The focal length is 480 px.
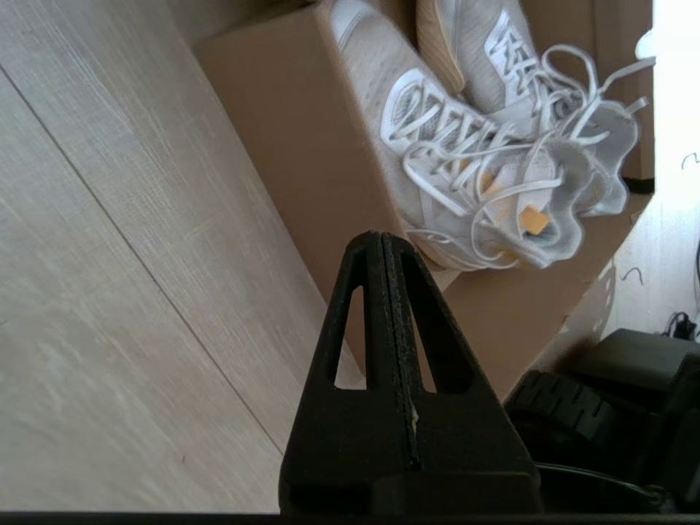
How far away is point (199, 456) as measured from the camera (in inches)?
12.79

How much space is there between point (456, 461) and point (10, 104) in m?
0.258

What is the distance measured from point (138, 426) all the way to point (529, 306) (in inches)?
11.98

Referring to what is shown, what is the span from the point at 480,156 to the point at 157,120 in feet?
0.696

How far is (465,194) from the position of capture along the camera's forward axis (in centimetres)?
33.7

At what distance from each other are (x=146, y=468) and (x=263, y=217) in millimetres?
182

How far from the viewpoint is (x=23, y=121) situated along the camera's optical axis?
0.227 metres

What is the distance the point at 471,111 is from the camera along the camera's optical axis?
0.332 meters

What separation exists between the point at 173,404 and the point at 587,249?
36.0 cm

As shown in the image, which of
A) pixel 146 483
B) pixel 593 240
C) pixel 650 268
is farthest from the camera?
pixel 650 268

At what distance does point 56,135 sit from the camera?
9.33 inches

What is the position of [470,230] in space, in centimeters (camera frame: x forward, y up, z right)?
(35.3, 2.4, 8.9)

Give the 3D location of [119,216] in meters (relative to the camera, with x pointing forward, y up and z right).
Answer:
(0.264, 0.026, -0.130)

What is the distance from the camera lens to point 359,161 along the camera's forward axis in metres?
0.244

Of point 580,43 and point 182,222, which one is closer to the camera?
point 182,222

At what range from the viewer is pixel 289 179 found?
0.298 m

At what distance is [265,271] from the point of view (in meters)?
0.334

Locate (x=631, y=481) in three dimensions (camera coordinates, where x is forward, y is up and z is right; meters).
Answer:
(0.451, -0.209, 0.267)

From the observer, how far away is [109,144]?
0.834 feet

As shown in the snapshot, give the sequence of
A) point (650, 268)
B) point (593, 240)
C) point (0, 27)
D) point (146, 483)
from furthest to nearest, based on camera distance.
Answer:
point (650, 268) → point (593, 240) → point (146, 483) → point (0, 27)

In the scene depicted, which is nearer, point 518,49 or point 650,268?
point 518,49

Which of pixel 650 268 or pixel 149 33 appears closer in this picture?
pixel 149 33

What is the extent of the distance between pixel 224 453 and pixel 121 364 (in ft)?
0.351
